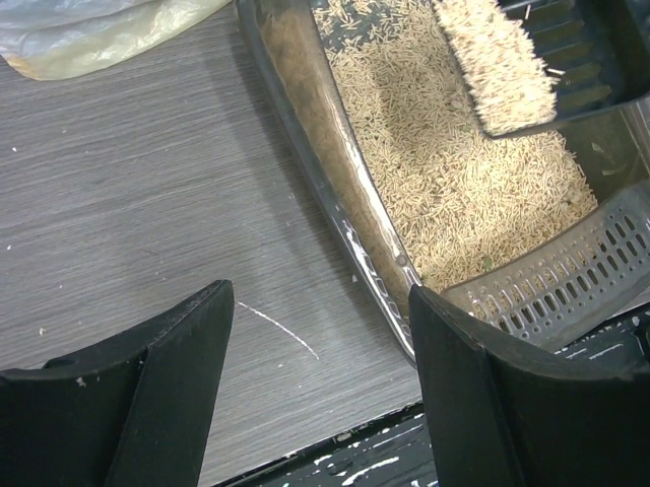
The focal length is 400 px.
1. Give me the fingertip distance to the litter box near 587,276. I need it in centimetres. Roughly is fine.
Approx. 23 cm.
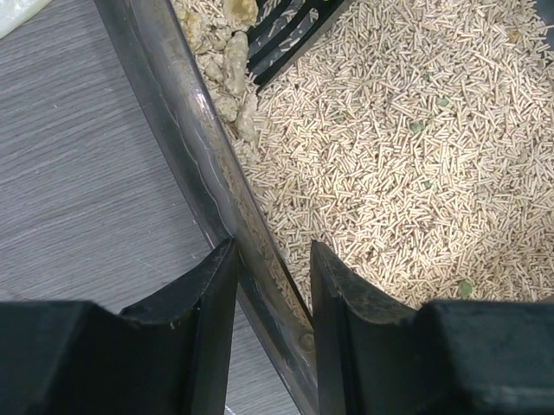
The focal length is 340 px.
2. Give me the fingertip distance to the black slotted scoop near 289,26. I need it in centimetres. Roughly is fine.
Approx. 14 cm.
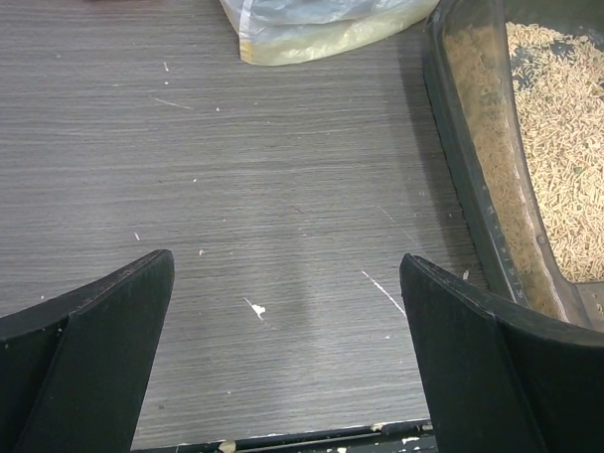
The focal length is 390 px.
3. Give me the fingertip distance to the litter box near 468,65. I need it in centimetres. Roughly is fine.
Approx. 25 cm.
